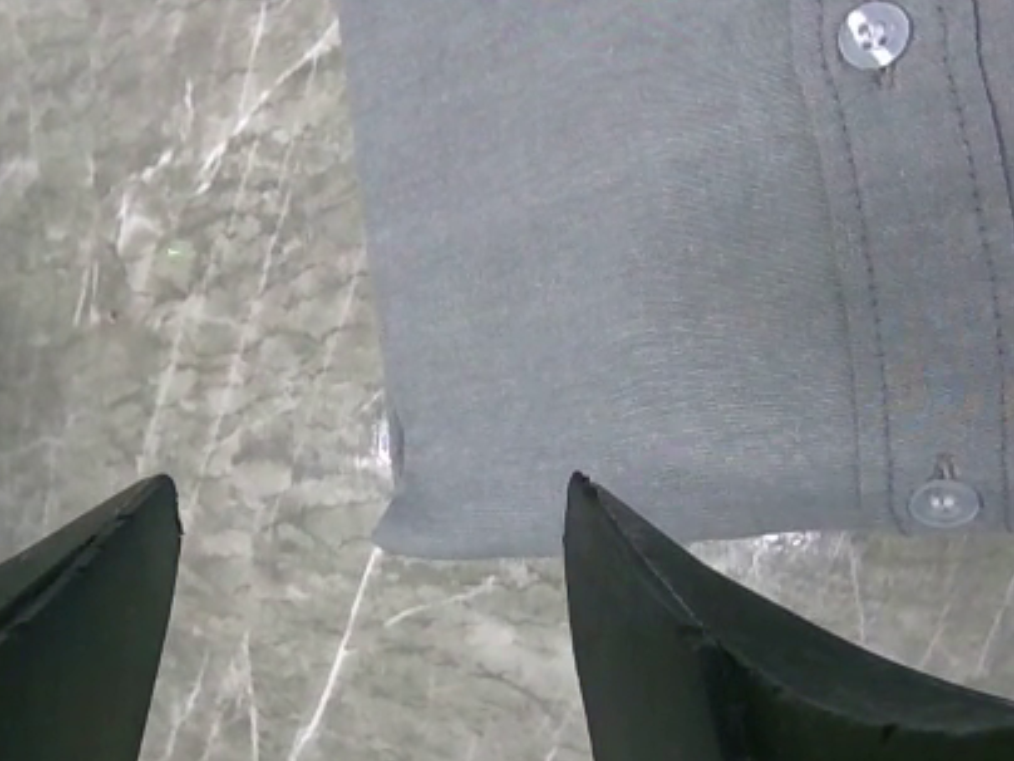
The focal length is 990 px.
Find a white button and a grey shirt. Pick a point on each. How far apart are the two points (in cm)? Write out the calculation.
White button: at (874, 33), depth: about 17.5 cm
Grey shirt: at (769, 94), depth: about 18.9 cm
Difference in the image plane: about 1.6 cm
Depth difference = 18.9 - 17.5 = 1.4 cm
Distance = sqrt(difference in the image plane^2 + depth difference^2) = sqrt(1.6^2 + 1.4^2) = 2.1 cm
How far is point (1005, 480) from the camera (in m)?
0.17
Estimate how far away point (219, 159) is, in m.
0.32
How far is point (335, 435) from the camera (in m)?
0.31
